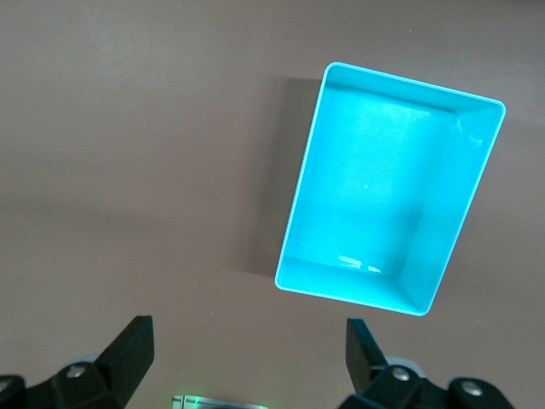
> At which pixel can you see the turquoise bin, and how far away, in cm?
459,214, 45.8 centimetres
